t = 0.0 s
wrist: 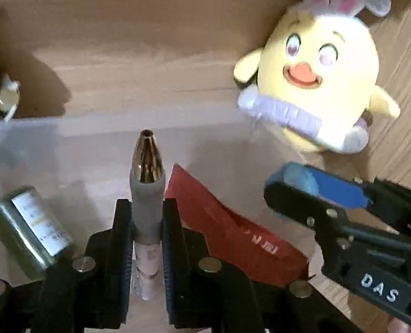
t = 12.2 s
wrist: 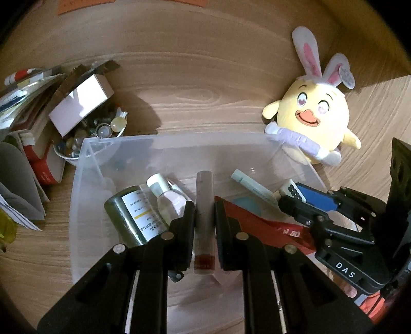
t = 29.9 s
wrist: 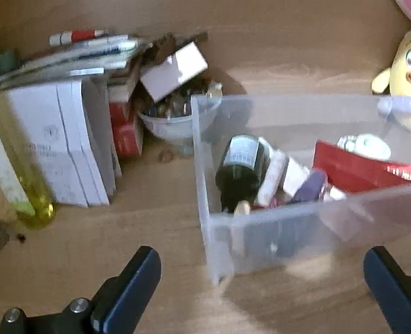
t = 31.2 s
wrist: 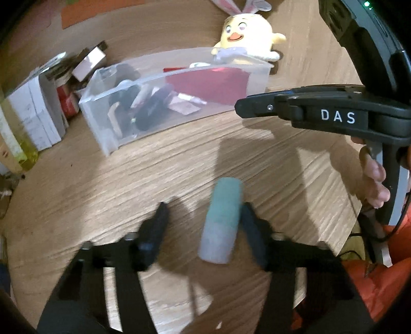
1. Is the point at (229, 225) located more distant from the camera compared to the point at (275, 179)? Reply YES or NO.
NO
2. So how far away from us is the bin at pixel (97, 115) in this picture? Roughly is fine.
13 cm
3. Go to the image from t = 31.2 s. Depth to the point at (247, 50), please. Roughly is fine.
28 cm
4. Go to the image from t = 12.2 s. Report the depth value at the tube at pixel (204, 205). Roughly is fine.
11 cm
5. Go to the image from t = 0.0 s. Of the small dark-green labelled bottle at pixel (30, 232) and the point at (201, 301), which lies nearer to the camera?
The point at (201, 301)
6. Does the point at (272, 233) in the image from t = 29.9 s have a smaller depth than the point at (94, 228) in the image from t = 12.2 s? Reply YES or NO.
NO
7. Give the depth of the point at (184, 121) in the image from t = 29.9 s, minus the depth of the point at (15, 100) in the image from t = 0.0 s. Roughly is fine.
9 cm
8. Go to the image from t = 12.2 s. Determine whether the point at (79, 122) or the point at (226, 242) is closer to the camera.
The point at (226, 242)
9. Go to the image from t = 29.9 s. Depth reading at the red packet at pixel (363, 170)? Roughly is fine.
22 cm
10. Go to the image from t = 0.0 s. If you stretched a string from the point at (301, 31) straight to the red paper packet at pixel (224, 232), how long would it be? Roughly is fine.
24 cm
